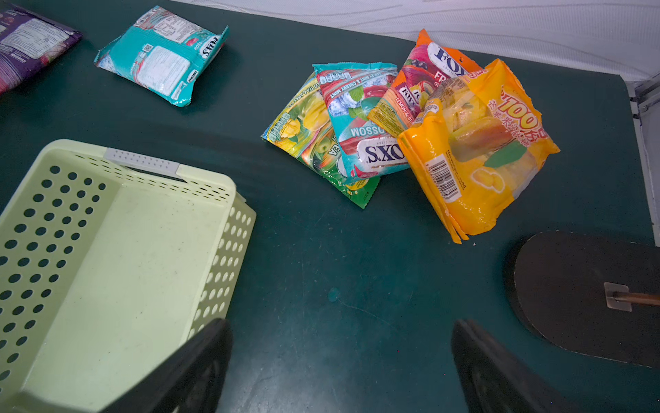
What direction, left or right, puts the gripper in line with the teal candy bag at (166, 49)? left
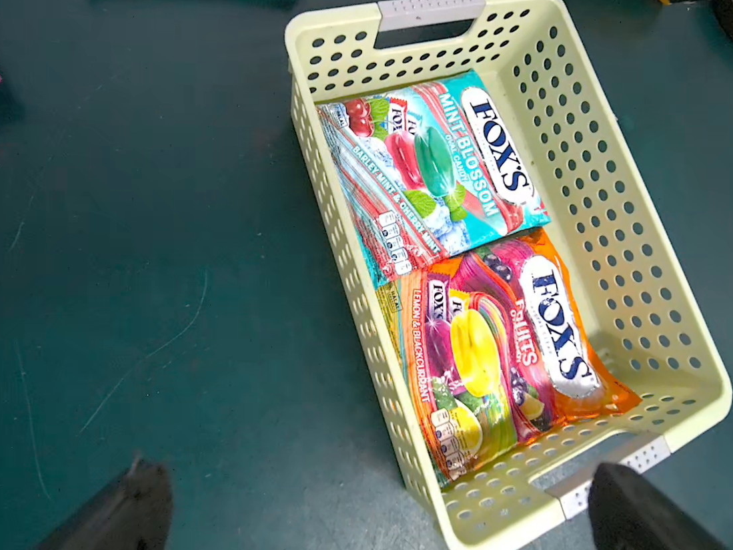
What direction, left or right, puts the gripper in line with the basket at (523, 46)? right
